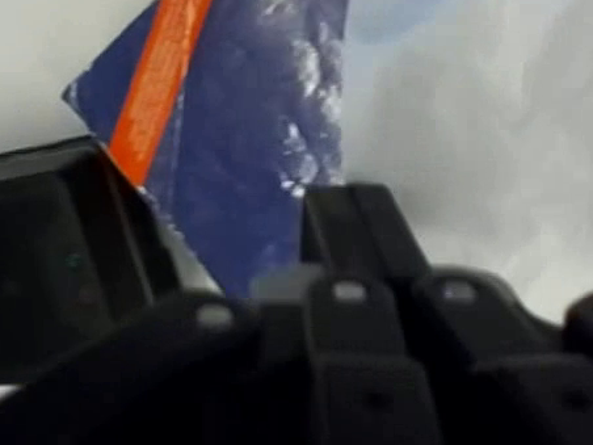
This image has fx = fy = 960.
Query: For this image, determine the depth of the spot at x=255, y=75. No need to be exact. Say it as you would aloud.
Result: forty-four centimetres
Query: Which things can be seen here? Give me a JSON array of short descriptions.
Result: ["shiny, crinkled dark blue item with an orange stripe", "black gripper", "black angular object at the left", "whitish background"]
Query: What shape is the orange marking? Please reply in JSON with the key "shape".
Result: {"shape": "long straight stripe"}
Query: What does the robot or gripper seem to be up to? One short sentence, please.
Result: It seems to be reaching for or handling a shiny blue item, though it isn't clear whether it is picking it up or putting it down.
